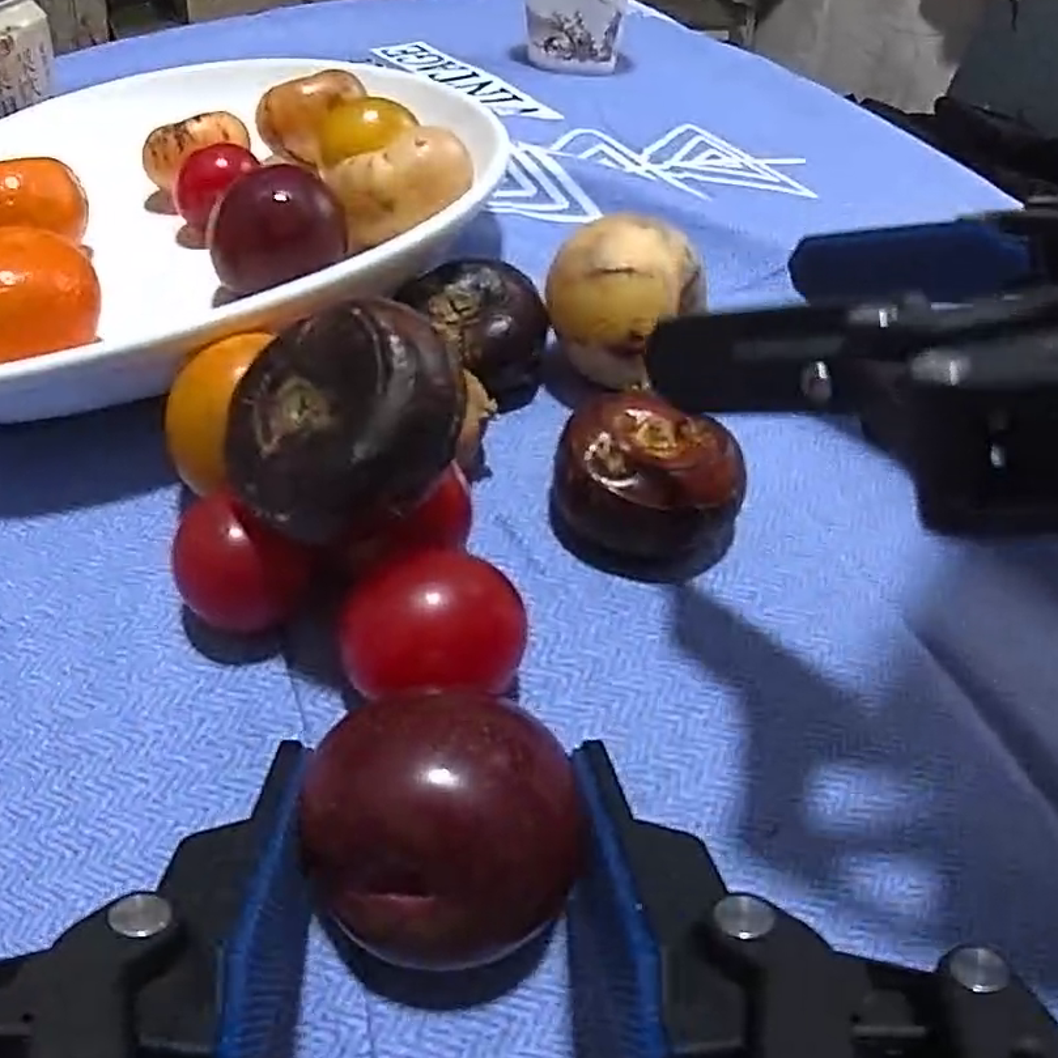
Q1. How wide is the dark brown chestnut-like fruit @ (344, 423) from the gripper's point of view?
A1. 4.2 centimetres.

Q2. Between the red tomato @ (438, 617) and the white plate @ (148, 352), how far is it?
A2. 8.6 centimetres.

